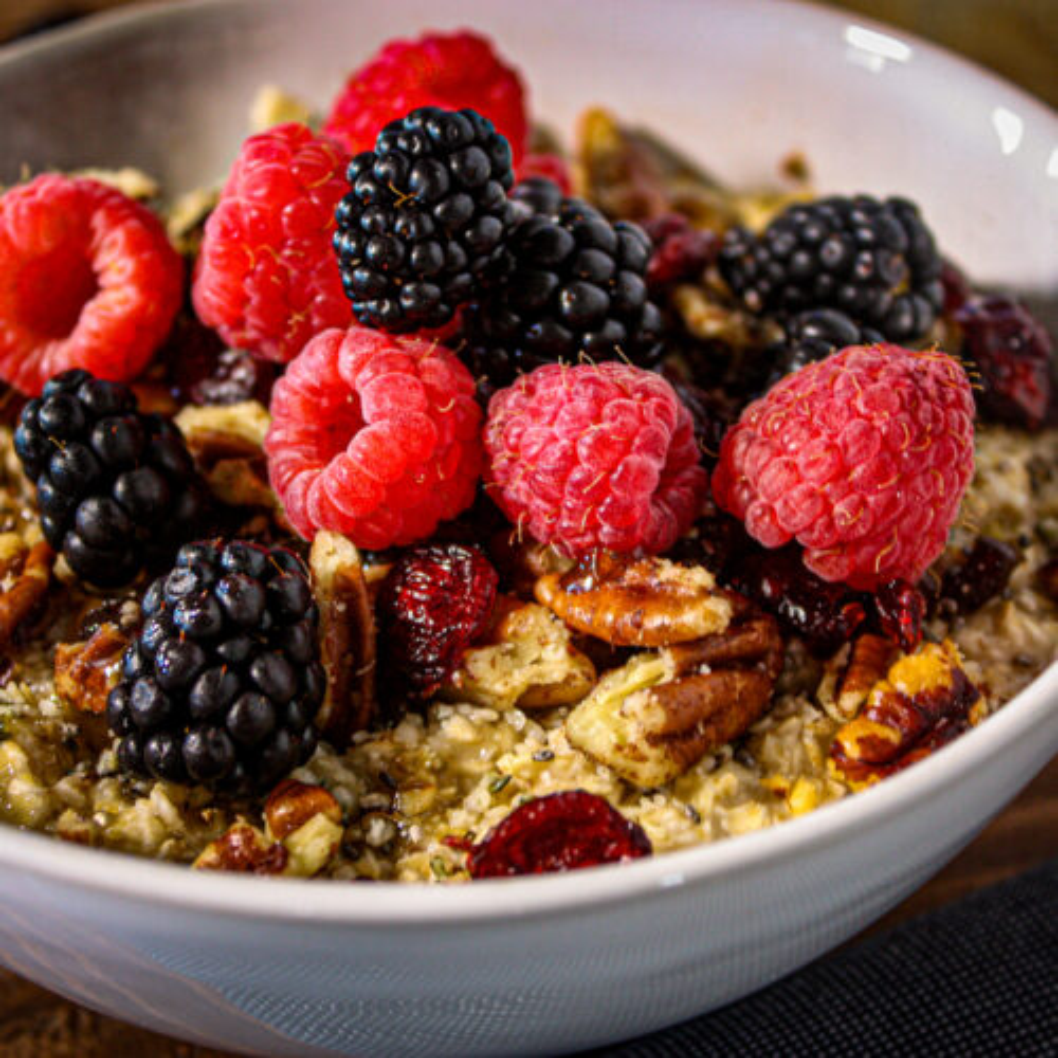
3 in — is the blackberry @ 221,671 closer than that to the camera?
no
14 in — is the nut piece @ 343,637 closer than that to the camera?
yes
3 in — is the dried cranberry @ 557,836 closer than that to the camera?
no
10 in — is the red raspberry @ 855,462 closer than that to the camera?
yes
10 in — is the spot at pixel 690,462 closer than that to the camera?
yes
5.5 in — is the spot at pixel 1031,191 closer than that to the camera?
no
